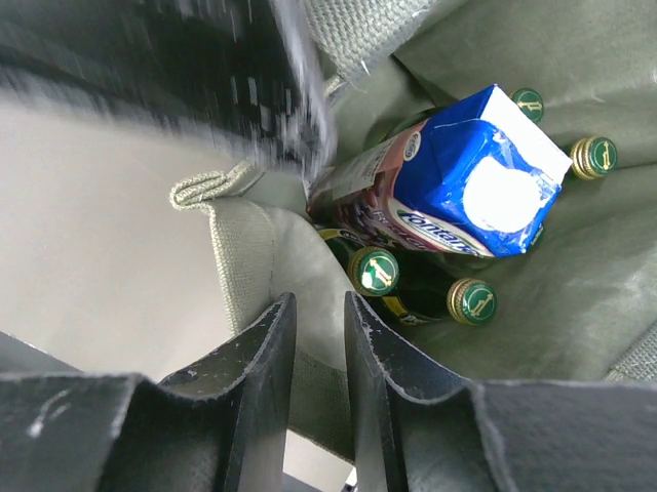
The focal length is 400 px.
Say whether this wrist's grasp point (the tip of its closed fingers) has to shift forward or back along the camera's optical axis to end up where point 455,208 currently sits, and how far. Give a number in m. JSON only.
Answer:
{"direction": "forward", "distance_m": 0.040}

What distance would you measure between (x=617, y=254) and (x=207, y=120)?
240 millimetres

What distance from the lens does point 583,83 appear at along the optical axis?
0.802ft

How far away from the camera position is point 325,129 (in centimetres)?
8.5

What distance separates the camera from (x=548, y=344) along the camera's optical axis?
0.694 ft

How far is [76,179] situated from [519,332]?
0.365 metres

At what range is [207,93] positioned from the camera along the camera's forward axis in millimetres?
73

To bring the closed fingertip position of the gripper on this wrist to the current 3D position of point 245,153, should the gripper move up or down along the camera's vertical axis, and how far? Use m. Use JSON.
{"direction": "up", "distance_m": 0.040}

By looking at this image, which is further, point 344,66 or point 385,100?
point 385,100

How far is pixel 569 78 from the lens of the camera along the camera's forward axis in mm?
248

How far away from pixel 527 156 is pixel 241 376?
17.7cm

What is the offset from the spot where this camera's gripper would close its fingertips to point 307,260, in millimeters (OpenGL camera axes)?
(-5, 15, -14)

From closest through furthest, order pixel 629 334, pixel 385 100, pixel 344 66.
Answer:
1. pixel 344 66
2. pixel 629 334
3. pixel 385 100

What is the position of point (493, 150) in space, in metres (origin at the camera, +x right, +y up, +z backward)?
(0.077, 0.047, -0.188)

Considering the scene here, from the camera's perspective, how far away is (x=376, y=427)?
0.075 m

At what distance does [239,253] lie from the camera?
13.4 centimetres

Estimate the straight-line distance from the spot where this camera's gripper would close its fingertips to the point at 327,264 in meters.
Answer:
0.024

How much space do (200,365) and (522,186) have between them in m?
0.170

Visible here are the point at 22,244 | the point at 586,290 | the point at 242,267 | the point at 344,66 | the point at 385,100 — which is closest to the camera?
the point at 344,66

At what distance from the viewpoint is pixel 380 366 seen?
0.276 ft

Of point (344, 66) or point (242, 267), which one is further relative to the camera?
point (242, 267)

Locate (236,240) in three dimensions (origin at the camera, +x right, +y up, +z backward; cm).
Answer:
(-3.0, 0.3, -13.2)

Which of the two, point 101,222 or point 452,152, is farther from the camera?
point 101,222

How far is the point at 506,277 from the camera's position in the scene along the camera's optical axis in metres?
0.281

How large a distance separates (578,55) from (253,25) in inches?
9.65

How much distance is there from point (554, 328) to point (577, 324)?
0.012 m

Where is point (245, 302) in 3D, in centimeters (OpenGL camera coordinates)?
(-2.8, -1.8, -13.6)
